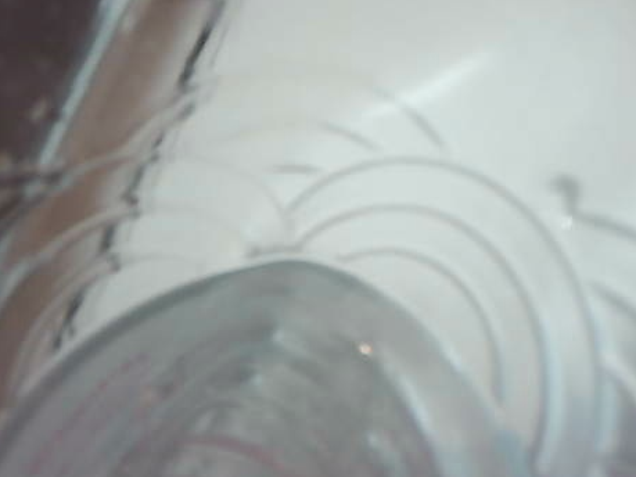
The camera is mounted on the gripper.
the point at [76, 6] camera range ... 45 cm
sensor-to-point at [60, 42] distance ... 44 cm
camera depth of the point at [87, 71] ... 47 cm
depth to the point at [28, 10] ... 42 cm
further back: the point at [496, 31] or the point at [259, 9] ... the point at [259, 9]
